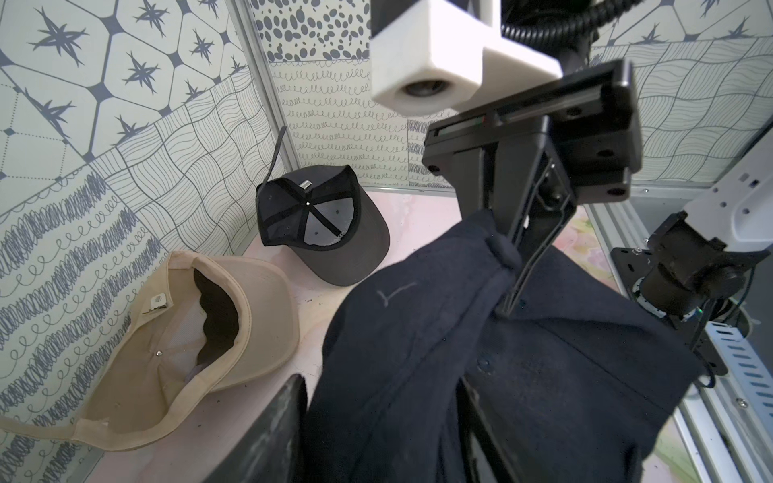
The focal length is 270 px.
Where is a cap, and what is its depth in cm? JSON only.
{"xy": [318, 213], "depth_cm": 61.8}
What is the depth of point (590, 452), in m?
0.12
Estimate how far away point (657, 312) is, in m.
0.39
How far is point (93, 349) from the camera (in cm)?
36.7
